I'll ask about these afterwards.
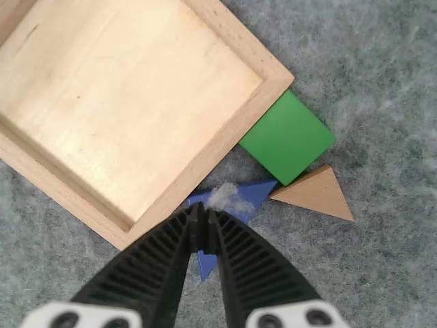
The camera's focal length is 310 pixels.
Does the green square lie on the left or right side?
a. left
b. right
b. right
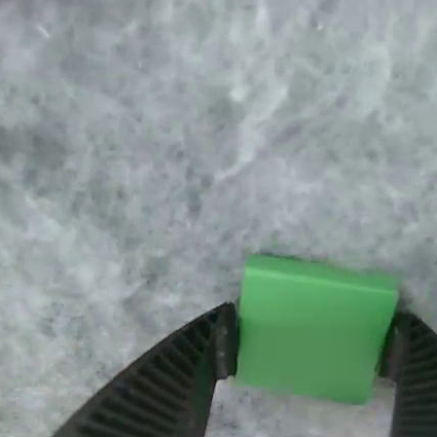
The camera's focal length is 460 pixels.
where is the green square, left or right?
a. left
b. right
b. right
